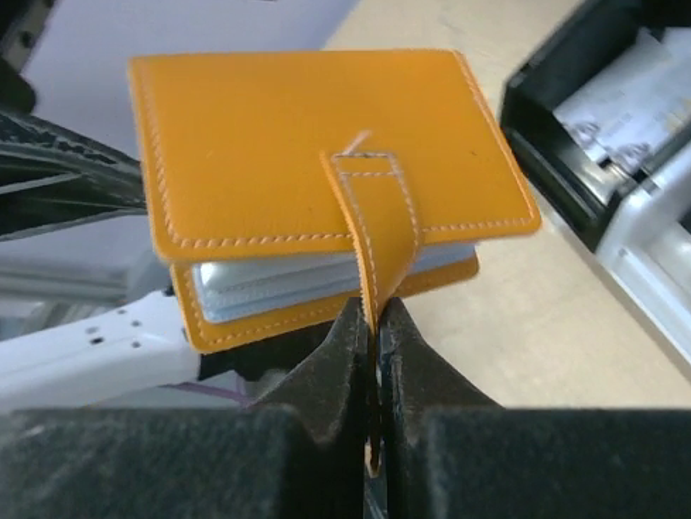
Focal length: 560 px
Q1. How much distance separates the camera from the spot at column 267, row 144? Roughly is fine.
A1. 14 cm

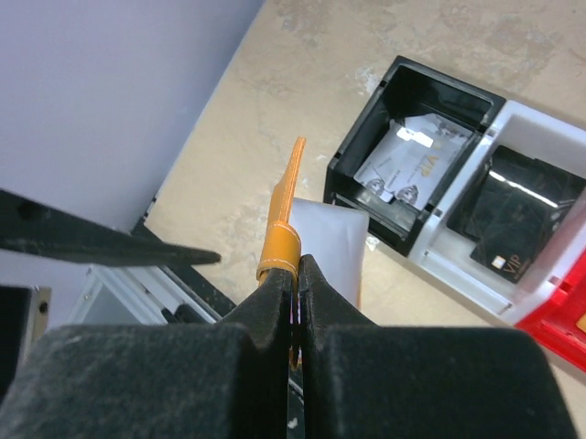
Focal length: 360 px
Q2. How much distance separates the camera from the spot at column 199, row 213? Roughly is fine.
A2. 56 cm

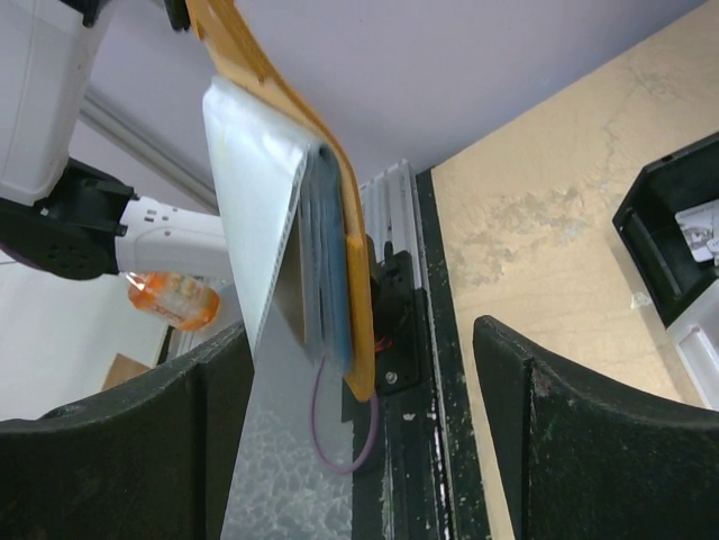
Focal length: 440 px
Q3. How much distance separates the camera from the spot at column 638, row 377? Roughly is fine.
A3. 36 cm

